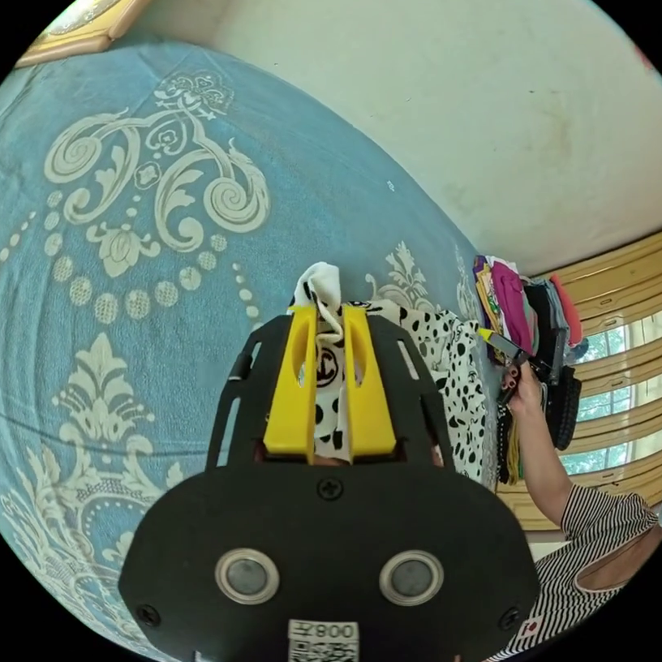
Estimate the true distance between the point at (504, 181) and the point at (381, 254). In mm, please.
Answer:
about 812mm
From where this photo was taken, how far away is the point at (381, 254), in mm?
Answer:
about 430mm
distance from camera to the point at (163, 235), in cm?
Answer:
about 18.7cm
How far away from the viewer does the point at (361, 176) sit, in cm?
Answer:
about 44.2cm
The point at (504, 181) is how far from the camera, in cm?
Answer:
about 65.5cm
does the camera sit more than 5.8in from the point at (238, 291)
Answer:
yes
